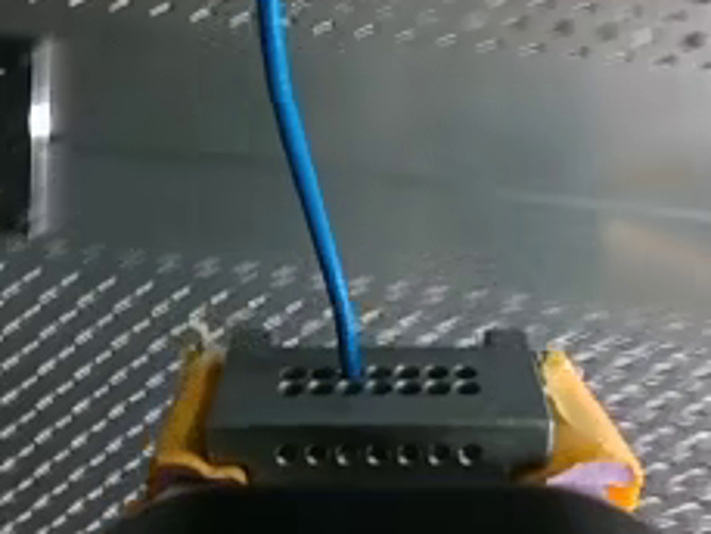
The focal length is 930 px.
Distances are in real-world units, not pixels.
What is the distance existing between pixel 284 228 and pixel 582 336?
0.161 meters

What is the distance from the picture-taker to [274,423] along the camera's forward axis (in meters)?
0.108

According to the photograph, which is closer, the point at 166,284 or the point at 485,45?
the point at 485,45

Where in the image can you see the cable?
[302,166]

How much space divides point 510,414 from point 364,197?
1.181ft

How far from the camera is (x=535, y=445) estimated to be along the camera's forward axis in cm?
10.9

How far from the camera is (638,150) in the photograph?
0.446m

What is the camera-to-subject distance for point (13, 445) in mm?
521

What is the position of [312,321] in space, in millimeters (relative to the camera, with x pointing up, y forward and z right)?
(-28, 487, -23)

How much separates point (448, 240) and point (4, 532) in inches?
11.95

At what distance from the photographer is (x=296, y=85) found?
1.490 ft

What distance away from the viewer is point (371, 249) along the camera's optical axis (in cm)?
47.3

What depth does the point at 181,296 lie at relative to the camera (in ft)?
1.607

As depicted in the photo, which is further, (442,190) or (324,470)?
(442,190)

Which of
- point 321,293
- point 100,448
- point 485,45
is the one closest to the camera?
point 485,45

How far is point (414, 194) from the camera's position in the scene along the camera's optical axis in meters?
0.463

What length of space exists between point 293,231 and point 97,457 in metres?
0.171

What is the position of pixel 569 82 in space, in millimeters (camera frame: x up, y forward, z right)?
(88, 441, 101)
